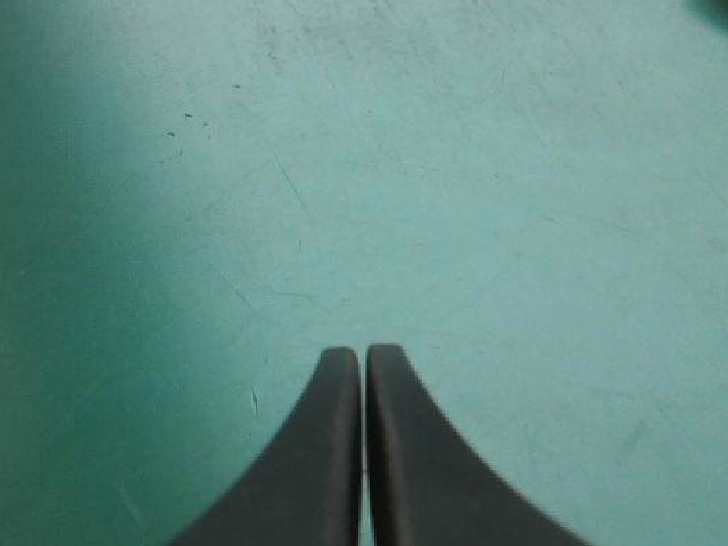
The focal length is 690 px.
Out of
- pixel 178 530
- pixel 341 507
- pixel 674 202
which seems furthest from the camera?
pixel 674 202

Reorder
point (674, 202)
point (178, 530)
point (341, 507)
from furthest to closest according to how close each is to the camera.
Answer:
point (674, 202), point (178, 530), point (341, 507)

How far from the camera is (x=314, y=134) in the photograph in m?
0.33

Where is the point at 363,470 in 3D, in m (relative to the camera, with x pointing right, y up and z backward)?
(0.000, -0.030, -0.109)

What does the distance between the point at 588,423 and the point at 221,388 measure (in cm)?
14.2

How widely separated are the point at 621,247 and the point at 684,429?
0.08 metres

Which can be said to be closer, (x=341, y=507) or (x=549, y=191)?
(x=341, y=507)

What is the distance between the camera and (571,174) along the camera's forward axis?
0.33 metres

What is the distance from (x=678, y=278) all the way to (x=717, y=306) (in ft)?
0.06

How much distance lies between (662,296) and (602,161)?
72 mm

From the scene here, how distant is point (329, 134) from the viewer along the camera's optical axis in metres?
0.33

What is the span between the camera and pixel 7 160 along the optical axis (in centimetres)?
31.7

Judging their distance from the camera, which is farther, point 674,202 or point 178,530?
point 674,202

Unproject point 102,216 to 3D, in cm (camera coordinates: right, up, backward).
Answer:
(-11.7, 2.6, -30.5)

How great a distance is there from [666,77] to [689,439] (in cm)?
18.9

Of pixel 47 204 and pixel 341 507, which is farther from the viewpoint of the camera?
pixel 47 204

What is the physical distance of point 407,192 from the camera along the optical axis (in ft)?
1.04

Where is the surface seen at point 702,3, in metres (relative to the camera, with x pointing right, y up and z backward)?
(0.191, 0.153, -0.382)

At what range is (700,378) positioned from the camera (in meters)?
0.28

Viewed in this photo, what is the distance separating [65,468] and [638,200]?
0.868 feet

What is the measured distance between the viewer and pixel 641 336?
28.9cm

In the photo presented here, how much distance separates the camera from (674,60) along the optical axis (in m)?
0.36

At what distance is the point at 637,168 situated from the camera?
328 millimetres
